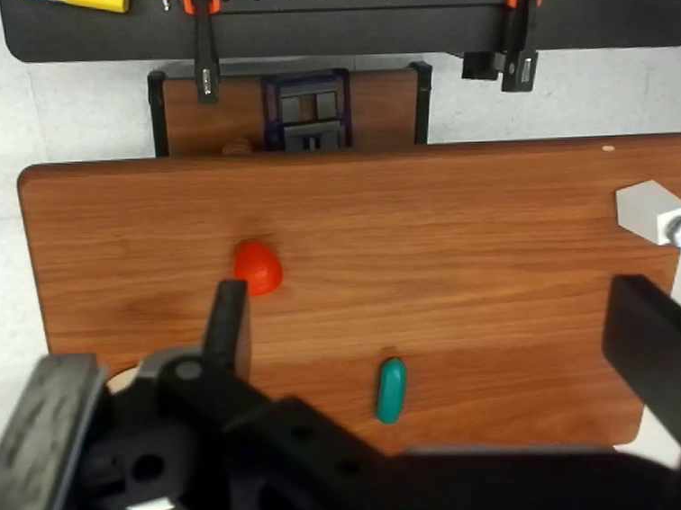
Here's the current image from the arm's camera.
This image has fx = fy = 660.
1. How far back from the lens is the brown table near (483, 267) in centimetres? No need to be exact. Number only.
64
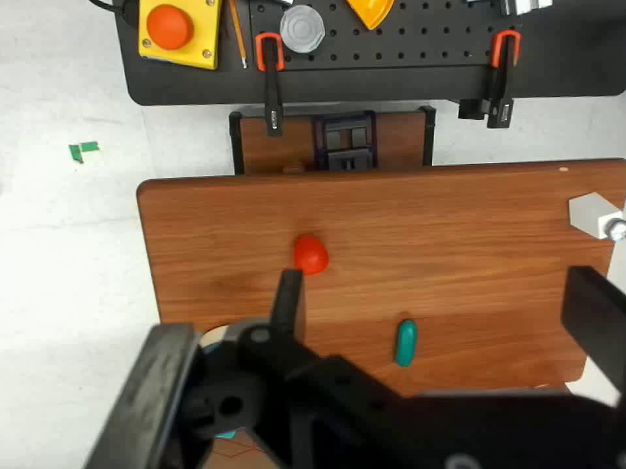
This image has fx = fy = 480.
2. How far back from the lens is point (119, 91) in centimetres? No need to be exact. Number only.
120
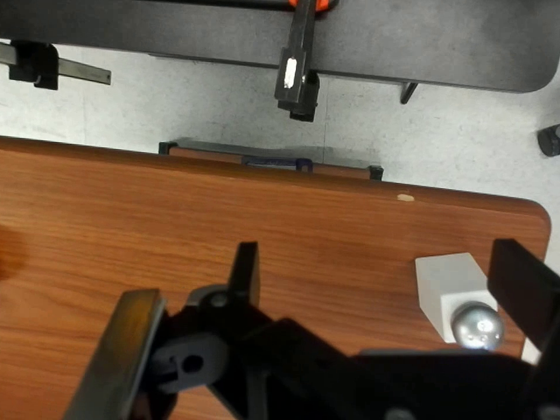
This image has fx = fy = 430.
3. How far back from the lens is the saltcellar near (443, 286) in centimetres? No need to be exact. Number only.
25
